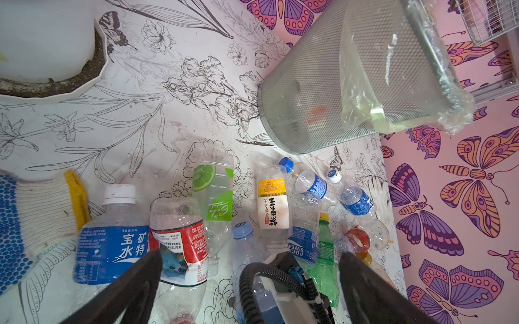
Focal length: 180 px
To reach the green Sprite bottle at (324, 260) in this image, which way should the yellow-label bottle at (273, 202) go vertically?

down

Without moving the gripper, would the lime-label bottle at (214, 193) need to be moved left to get in line with it? Yes or no?

no

In relation to the green Sprite bottle at (324, 260), is the lime-label bottle at (214, 193) right or left in the image?

left

Looking at the green Sprite bottle at (324, 260), would the blue-label bottle at (112, 238) have to come closer to the camera or go farther from it to end up there?

farther

Vertical direction only, in the image: which way is the green Sprite bottle at (324, 260) from the lime-label bottle at (214, 193), up or down?

down

Which direction, right or left, takes the gripper farther from the yellow-label bottle at (273, 202)?

left

As pictured, are the gripper fingers to the left or the right of the blue-label bottle at (112, 238)?

right

Relative to the red-label bottle at (179, 241), tell me if the green Sprite bottle at (324, 260) is right or left in the image.

right

